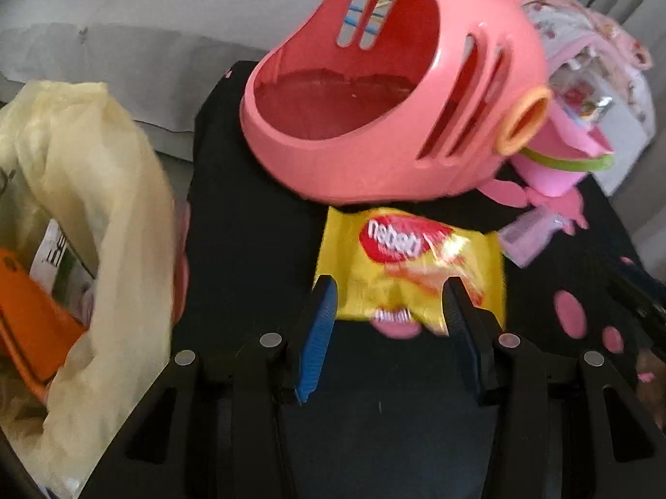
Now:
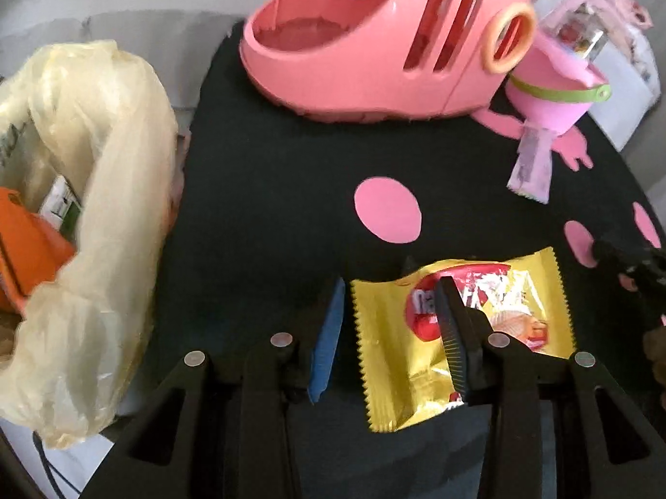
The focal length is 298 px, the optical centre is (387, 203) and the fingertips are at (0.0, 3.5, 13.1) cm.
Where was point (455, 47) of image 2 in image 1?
[470, 131]
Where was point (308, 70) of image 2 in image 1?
[317, 159]
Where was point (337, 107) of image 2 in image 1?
[343, 195]
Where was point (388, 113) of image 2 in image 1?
[394, 199]
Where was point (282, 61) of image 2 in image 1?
[288, 146]
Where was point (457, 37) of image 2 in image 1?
[474, 121]
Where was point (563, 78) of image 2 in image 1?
[567, 147]
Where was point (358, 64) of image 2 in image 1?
[371, 154]
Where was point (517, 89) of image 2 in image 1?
[521, 155]
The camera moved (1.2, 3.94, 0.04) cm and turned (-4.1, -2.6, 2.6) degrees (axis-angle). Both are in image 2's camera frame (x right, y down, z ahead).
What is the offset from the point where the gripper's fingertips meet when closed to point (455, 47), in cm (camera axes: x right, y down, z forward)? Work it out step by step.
In image 1: (470, 131)
Lens distortion: too large to triangulate
Depth by eye: about 15.6 cm
Right of the camera: about 4.0 cm
Down from the camera: about -9.3 cm
From the fingertips = (right, down, depth) - fingertips = (4.0, -9.3, 15.6) - (0.0, 3.5, 13.1) = (4.0, -12.8, 2.5) cm
Between the fingers? no
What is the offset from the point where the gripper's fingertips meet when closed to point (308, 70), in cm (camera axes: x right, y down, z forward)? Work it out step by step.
In image 1: (317, 159)
Lens distortion: too large to triangulate
Depth by eye: about 14.2 cm
Right of the camera: about -4.1 cm
Down from the camera: about -7.0 cm
From the fingertips = (right, down, depth) - fingertips = (-4.1, -7.0, 14.2) - (0.0, 3.5, 13.1) = (-4.1, -10.5, 1.1) cm
Between the fingers? no
